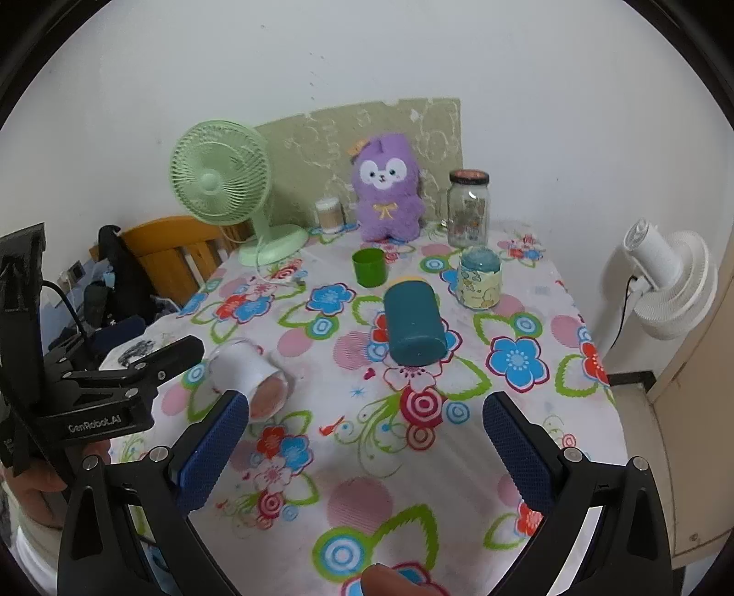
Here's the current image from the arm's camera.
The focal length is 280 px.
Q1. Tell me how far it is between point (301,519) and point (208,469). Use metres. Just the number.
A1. 0.189

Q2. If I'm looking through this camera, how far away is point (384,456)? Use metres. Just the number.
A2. 0.245

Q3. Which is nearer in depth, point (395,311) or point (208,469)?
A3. point (208,469)

